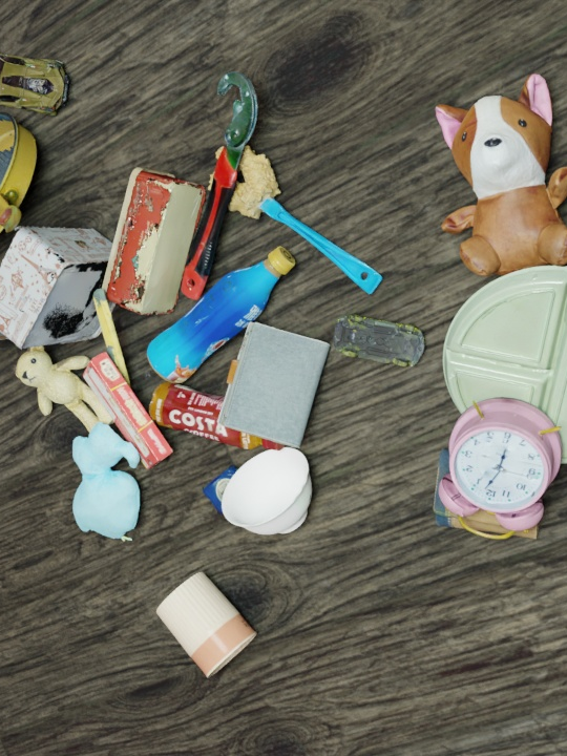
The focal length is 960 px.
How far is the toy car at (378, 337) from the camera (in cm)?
110.8
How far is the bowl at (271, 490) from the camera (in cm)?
115.9
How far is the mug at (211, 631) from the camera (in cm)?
123.0
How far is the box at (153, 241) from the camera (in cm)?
117.9
